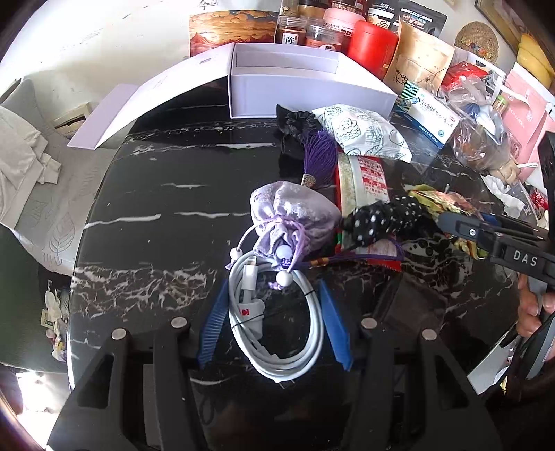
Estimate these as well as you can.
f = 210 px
lens-to-surface at (94, 178) distance: 510 millimeters
straight-line distance the surface at (186, 89) to the surface at (222, 156): 100 millimeters
the surface at (226, 234) distance from viewpoint: 158 millimeters
